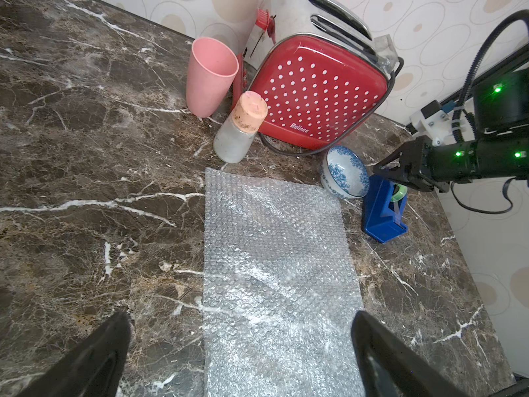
How far ahead of the fingertips, in the direction they point, is the bubble wrap seen at [280, 303]? A rough figure will do.
about 0.18 metres

Relative to the gripper, how far over to the left or right is the bubble wrap seen at [280, 303]? A rough figure will do.
right 0.07 metres

